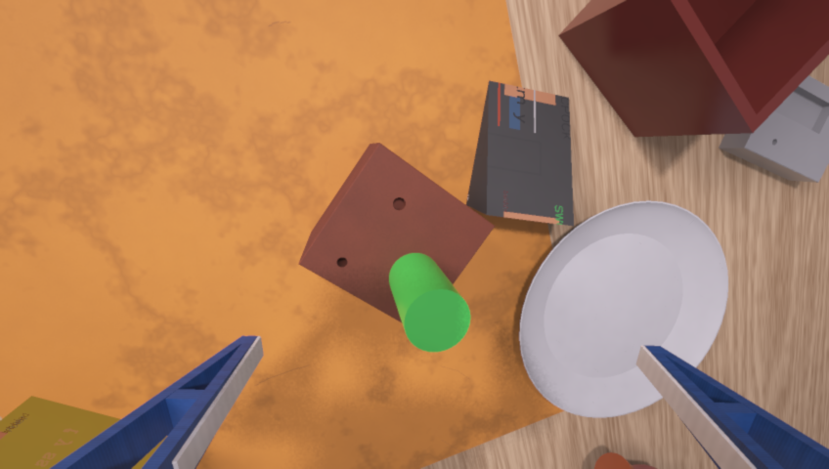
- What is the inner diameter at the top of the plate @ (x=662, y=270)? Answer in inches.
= 7.1
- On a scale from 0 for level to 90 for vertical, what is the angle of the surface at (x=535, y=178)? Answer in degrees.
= 25
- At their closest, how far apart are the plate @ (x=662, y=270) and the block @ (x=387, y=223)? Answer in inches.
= 2.8
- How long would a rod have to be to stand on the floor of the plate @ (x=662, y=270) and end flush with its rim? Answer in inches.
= 0.6
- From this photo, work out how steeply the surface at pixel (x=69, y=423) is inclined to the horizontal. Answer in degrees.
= 90
